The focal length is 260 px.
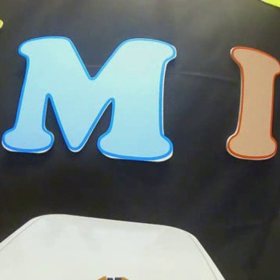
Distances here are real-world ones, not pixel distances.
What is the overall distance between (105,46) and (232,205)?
1.617 feet

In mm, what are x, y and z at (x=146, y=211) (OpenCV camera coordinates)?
(16, 168, 496)

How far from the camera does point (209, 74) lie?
513 millimetres

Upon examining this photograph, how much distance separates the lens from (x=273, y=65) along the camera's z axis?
53.5 centimetres

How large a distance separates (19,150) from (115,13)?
418 mm

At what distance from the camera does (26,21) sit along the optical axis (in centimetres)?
50.2

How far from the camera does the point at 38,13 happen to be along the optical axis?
1.664ft

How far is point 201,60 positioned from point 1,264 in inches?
21.24

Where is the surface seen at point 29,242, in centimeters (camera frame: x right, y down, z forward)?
(-10.3, 10.7, 19.7)

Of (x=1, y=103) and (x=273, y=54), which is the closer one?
(x=1, y=103)

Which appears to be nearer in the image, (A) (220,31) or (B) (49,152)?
(B) (49,152)

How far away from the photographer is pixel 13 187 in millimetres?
472

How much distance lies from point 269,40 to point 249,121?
0.898 feet

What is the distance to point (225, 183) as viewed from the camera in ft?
1.72

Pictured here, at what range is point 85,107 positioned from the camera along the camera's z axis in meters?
0.47

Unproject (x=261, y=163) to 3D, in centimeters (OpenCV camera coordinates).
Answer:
(29.1, 5.3, 53.7)

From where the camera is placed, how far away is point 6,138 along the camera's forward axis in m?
0.46

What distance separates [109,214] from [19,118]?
296 mm

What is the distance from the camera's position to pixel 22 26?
499 mm

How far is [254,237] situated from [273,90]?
1.377ft
